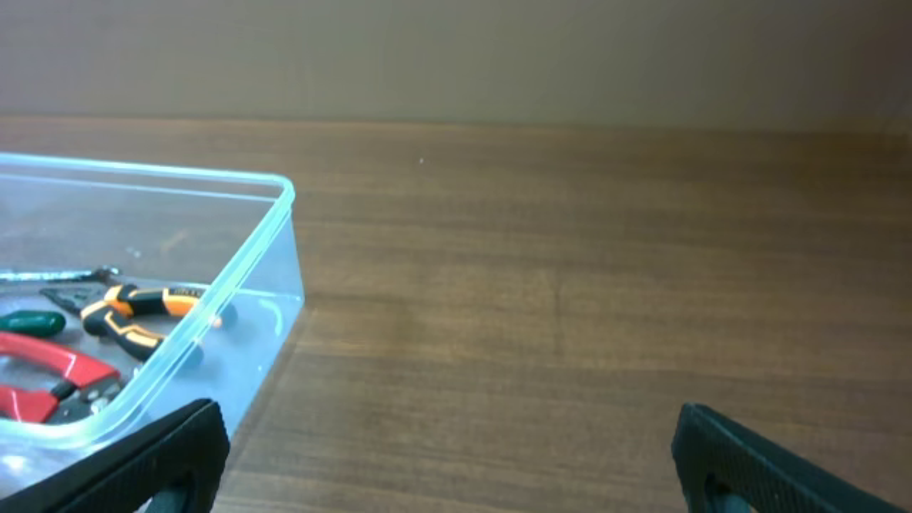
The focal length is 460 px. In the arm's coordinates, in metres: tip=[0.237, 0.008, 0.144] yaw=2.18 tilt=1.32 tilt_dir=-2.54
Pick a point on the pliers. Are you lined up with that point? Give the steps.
Pliers: at (90, 385)
Where the gripper would land, going straight down: below the image
Error right in the image: about -0.209 m
Error up in the image: about 0.107 m
Image right, in the arm's axes = (cos(yaw), sin(yaw)) = (cos(2.18), sin(2.18)) = (-0.572, 0.820)
Image up, in the arm's axes = (-sin(yaw), cos(yaw)) = (-0.820, -0.572)
Move = error right * image right + error up * image up = -0.209 * (-0.572, 0.820) + 0.107 * (-0.820, -0.572) = (0.032, -0.233) m
Target = tip + move = (0.237, 0.008) + (0.032, -0.233) = (0.269, -0.225) m
Length of the move = sqrt(0.032^2 + (-0.233)^2) = 0.235 m
Lined up (within 0.02 m)? 0.235 >= 0.02, so no
